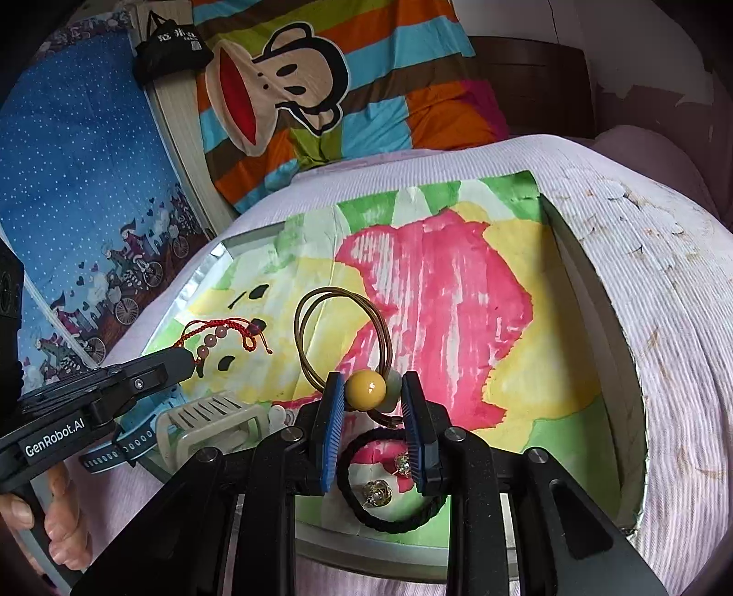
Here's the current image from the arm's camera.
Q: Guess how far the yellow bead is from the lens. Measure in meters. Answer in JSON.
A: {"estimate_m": 0.111}
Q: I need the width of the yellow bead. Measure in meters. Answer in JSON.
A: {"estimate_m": 0.018}
